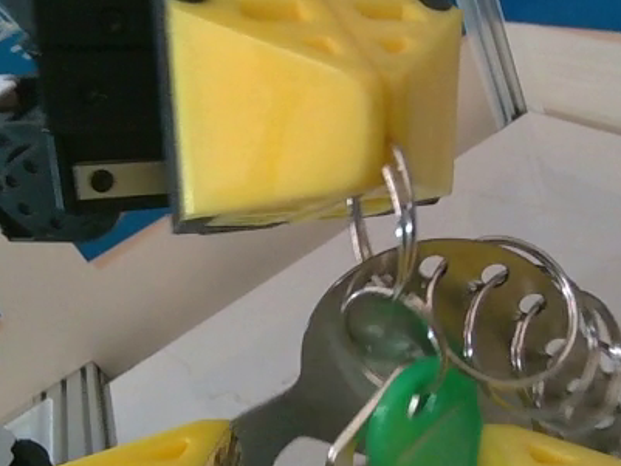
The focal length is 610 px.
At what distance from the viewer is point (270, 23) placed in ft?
0.307

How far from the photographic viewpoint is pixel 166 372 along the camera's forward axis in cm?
76.0

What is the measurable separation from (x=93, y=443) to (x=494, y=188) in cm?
57.1

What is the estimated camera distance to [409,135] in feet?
0.277

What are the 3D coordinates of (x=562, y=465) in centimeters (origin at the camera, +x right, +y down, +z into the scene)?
(3.2, 2.9, 7.4)

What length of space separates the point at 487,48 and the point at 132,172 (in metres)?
0.827

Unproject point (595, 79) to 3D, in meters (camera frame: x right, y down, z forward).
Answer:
(0.363, -0.195, 0.750)

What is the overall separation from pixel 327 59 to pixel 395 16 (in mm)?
32

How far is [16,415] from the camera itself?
0.826m

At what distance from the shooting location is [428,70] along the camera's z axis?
0.293 ft

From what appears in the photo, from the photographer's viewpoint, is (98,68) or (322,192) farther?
(98,68)

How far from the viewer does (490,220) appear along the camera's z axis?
0.719 m

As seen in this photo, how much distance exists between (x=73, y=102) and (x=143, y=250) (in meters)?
0.699

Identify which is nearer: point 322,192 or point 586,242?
point 322,192

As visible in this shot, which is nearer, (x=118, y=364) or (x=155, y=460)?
(x=155, y=460)

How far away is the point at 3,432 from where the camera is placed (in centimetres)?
50.4

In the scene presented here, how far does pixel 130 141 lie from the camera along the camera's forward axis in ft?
0.516
